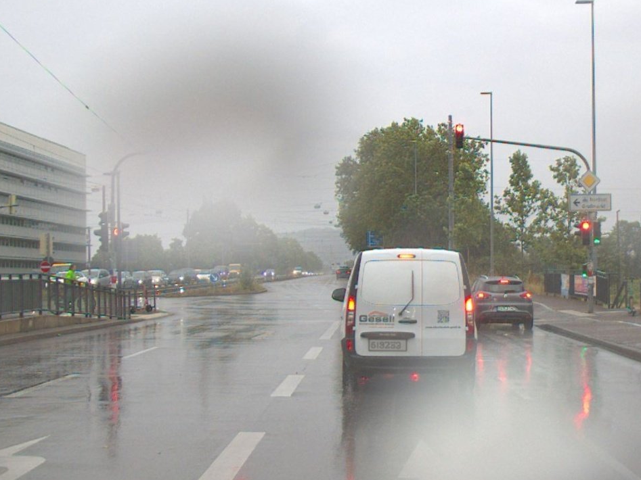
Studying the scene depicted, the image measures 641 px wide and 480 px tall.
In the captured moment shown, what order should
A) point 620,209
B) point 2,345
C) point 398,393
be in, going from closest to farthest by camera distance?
point 398,393 → point 2,345 → point 620,209

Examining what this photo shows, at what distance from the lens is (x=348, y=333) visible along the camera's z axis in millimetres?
13636

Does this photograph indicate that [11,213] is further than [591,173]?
Yes

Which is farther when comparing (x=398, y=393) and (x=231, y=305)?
(x=231, y=305)

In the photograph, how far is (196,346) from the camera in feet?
213

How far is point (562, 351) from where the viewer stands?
3893 cm

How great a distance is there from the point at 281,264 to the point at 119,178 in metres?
23.7

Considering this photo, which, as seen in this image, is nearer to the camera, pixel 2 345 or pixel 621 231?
pixel 2 345

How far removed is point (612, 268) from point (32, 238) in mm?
36496

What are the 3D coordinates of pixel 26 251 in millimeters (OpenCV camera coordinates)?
(-16342, 657, 63243)

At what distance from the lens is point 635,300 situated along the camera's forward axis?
3558 centimetres

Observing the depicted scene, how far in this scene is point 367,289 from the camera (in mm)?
13650

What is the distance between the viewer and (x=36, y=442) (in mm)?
10064

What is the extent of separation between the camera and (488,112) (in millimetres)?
39393

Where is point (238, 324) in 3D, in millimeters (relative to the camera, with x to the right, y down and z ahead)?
(-4790, 4779, 65101)

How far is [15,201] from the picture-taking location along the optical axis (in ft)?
229

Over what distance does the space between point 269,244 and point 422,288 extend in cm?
200

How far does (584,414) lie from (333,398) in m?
27.3

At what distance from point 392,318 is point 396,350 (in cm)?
39

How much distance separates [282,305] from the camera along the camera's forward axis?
13.6m

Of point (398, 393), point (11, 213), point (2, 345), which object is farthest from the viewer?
point (11, 213)

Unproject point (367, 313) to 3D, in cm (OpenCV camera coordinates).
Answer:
(59, 87, 1362)

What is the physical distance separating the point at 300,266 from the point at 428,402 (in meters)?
2.26
